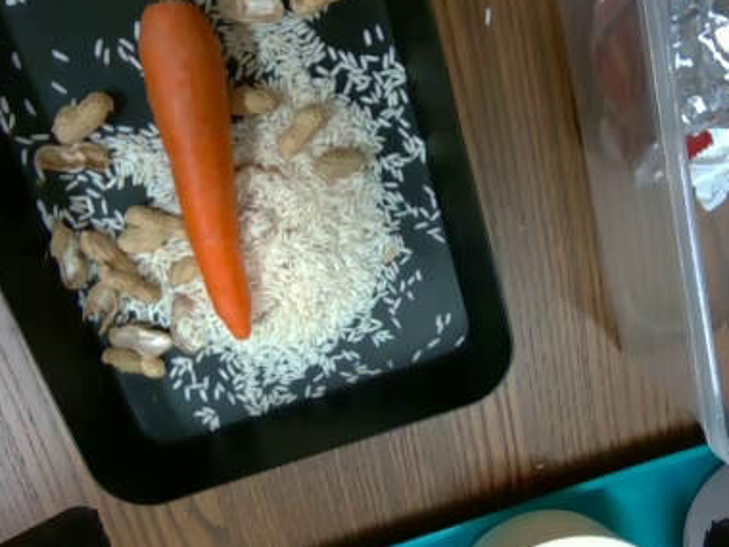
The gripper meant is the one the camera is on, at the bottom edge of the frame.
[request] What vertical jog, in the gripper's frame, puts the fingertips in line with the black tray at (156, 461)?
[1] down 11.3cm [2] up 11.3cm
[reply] [1] down 11.3cm
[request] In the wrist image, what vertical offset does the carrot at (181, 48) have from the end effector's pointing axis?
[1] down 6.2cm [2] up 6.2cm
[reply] [2] up 6.2cm
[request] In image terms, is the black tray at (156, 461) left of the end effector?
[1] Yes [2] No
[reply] [1] Yes
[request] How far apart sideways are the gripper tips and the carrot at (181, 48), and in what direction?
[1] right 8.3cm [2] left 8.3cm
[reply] [2] left 8.3cm
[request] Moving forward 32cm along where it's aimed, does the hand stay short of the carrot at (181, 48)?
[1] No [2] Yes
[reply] [1] No
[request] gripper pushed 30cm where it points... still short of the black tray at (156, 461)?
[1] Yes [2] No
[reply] [2] No
